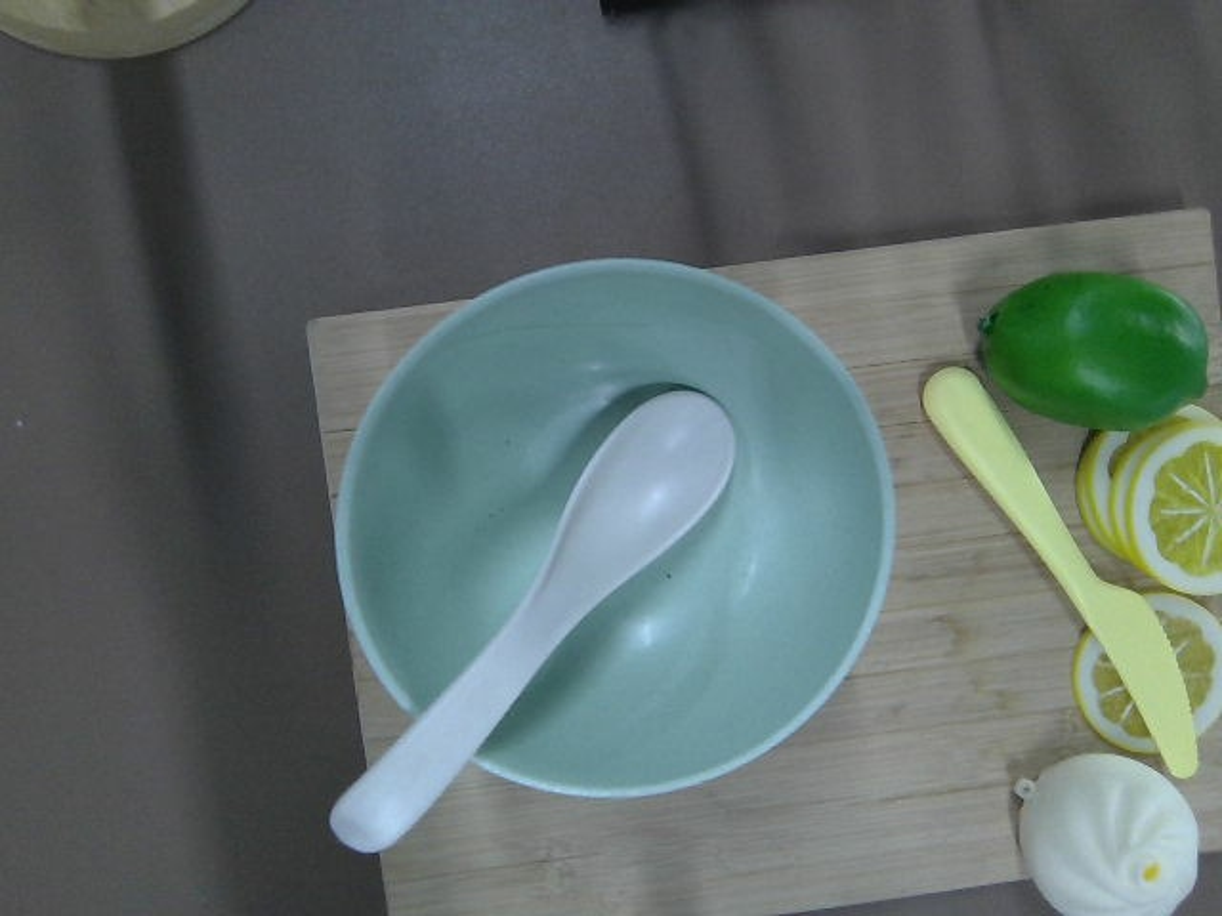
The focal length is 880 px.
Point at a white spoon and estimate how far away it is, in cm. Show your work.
Position in the image: (652, 481)
Endpoints: (330, 824), (719, 406)
Span in pixels = √((719 - 330)² + (824 - 406)²) = 571 px
Real span ≈ 14.8 cm
Distance from the camera = focal length · real span / span in pixels = 880 · 14.8 / 571 = 22.8 cm
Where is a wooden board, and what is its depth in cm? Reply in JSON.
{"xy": [884, 800], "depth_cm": 32.5}
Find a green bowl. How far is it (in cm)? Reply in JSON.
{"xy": [718, 649], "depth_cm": 25.8}
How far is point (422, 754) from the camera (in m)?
0.210
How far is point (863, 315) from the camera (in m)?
0.319
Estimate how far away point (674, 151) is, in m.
0.328
